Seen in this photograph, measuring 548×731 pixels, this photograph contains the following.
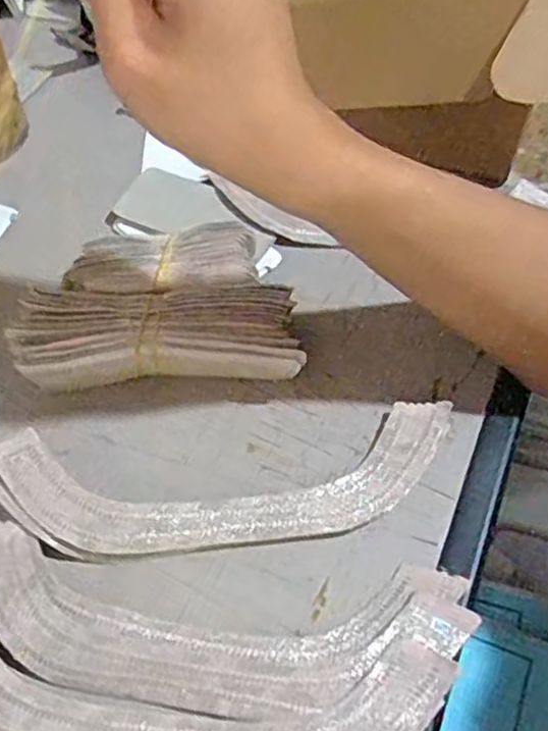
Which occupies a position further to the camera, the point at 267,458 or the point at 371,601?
the point at 267,458

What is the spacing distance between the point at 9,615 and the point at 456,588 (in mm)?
189

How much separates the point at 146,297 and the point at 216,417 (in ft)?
0.245

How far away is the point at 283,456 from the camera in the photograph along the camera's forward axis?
1.151 ft

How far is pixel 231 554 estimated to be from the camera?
31.8 cm

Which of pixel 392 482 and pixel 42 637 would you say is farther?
pixel 392 482

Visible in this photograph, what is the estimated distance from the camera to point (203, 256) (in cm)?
38.7

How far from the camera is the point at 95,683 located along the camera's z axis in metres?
0.283

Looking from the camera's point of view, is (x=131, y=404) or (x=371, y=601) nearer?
(x=371, y=601)

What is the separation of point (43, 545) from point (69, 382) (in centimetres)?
9.2

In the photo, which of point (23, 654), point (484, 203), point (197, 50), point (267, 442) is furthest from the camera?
point (267, 442)

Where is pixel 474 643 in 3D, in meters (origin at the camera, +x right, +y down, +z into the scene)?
(0.108, 0.150, 0.386)

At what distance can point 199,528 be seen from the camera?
1.059 ft

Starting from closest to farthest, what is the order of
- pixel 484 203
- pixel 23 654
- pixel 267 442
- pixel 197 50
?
1. pixel 197 50
2. pixel 23 654
3. pixel 484 203
4. pixel 267 442

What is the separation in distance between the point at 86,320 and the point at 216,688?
187 millimetres

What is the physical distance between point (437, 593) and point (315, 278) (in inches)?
7.55

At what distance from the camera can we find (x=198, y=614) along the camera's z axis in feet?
0.994

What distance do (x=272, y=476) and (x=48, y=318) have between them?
0.142 m

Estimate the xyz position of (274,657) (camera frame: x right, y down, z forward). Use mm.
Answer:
(0, 119, 291)

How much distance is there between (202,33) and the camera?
0.237 meters

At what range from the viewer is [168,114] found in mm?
253

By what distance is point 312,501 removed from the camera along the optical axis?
1.081ft

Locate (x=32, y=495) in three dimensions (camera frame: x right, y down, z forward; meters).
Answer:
(-0.111, 0.060, 0.324)
